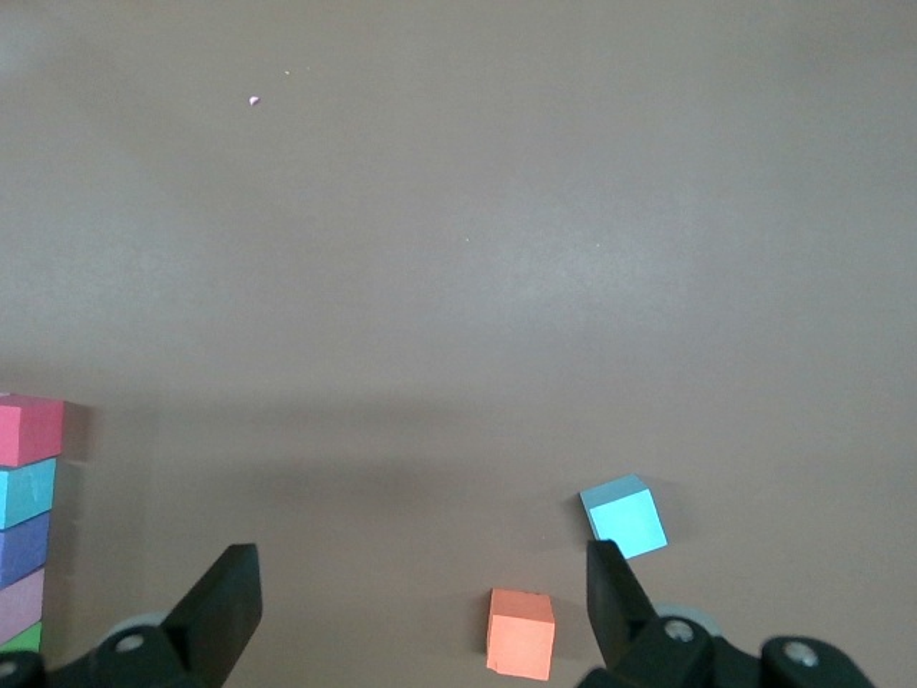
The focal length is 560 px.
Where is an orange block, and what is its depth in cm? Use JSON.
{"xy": [520, 627], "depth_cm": 54.7}
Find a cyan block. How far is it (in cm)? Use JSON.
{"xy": [622, 512], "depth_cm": 53.5}
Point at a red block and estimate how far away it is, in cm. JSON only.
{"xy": [30, 419], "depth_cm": 56.5}
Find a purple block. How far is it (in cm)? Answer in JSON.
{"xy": [23, 543], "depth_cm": 58.1}
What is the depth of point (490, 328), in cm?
58.8
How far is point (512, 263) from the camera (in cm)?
58.5
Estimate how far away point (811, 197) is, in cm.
57.1
